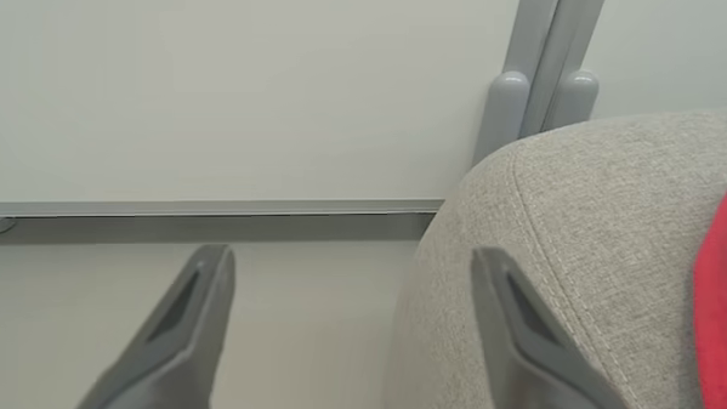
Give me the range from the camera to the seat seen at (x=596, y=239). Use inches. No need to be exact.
9 in
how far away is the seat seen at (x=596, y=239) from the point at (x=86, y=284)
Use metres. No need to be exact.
0.52 m
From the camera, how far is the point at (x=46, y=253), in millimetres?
620 mm
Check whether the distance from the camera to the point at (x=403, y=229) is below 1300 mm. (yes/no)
Yes
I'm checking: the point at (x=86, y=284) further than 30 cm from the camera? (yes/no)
Yes
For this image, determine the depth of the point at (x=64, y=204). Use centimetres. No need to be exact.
59 cm
